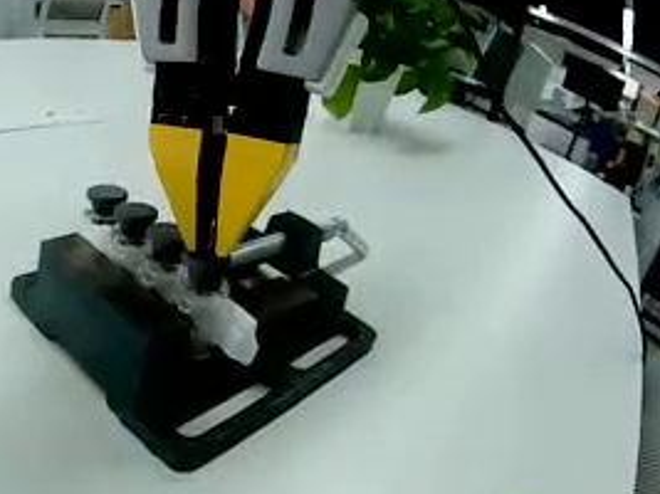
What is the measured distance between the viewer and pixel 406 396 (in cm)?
26.1

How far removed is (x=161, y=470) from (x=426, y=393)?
14.9cm

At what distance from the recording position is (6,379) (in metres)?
0.176

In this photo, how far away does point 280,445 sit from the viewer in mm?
201

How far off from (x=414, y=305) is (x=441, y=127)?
94.3cm

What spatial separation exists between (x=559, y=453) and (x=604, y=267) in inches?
18.57

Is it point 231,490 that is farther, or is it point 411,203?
point 411,203

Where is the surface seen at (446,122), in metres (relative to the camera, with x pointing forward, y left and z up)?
(1.331, -0.313, 0.326)

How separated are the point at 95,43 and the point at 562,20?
5322mm

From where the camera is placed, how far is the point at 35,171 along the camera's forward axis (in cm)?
35.9

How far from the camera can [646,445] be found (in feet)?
1.005

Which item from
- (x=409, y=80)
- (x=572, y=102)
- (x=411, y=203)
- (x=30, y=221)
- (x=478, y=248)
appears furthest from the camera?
(x=572, y=102)

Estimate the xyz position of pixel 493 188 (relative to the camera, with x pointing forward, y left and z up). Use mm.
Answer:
(799, -260, 94)

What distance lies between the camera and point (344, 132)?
0.796 meters

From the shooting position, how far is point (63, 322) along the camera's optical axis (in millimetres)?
196

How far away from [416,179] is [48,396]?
55.9 centimetres

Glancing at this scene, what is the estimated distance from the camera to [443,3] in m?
0.723

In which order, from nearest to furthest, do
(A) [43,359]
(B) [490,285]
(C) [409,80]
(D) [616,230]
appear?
(A) [43,359], (B) [490,285], (C) [409,80], (D) [616,230]

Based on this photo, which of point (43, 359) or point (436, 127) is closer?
point (43, 359)

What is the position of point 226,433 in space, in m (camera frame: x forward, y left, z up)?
(0.190, 0.039, -0.072)

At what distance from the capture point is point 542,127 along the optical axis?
4460mm

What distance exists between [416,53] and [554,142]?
13.818 ft

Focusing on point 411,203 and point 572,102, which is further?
point 572,102
